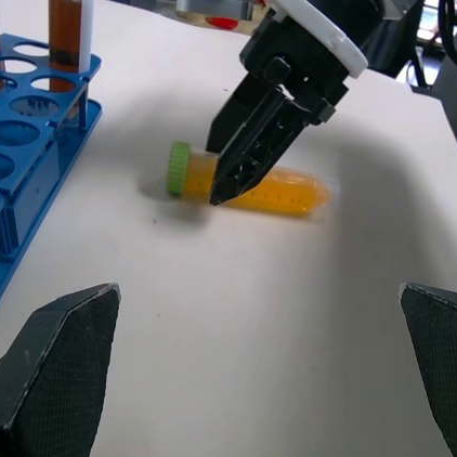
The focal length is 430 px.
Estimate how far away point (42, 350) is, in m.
0.066
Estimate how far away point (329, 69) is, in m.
0.230
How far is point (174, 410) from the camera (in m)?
0.174
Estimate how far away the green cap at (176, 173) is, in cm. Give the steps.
Actual size ≈ 3.4 cm
Edges: (173, 194), (182, 142)
Apparent size = √((182 - 173)² + (194 - 142)²) = 53 px
Depth = focal length · actual size / apparent size = 430 · 3.4 / 53 = 27.6 cm
